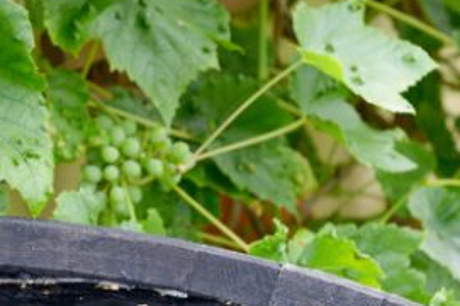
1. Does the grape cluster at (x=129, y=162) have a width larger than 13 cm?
no
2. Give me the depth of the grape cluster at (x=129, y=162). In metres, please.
From where the picture was taken, the grape cluster at (x=129, y=162) is about 1.546 m away.
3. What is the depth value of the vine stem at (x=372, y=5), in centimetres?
The depth of the vine stem at (x=372, y=5) is 176.5 cm.
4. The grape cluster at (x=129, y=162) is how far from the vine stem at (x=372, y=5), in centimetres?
The vine stem at (x=372, y=5) and the grape cluster at (x=129, y=162) are 31.4 cm apart.
